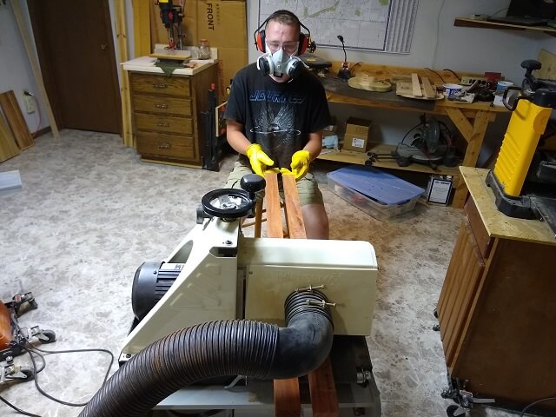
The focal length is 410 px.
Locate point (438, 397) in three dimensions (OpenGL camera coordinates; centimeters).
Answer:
(65, -77, -167)

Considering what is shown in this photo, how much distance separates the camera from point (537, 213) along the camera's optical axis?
1332mm

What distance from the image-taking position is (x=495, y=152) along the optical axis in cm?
332

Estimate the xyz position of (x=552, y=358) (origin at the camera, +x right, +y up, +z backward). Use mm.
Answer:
(987, -540, -1472)

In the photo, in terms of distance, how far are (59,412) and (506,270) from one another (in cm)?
168

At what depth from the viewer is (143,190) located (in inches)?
124

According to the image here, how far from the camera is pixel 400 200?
2906mm

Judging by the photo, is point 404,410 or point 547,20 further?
point 547,20

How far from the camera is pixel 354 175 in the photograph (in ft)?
10.6

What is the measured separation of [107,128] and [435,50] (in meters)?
3.24

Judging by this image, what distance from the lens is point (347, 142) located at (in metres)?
3.43

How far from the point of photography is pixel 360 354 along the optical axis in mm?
1059

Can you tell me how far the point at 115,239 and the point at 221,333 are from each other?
6.38 feet

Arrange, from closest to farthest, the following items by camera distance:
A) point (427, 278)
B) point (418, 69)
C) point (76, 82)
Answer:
1. point (427, 278)
2. point (418, 69)
3. point (76, 82)

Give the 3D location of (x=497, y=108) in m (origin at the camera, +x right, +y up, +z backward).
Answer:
(1.49, 0.68, -2.78)

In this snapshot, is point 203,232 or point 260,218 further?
point 260,218

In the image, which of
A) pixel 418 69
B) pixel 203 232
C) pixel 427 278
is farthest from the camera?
pixel 418 69

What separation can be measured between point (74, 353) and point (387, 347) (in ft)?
4.57

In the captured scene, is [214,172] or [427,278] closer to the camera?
[427,278]

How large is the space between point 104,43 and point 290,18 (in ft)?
9.16

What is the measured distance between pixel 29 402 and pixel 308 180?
149 centimetres

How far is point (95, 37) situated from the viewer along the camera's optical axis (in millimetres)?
3861

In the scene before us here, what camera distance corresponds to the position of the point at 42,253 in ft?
7.79
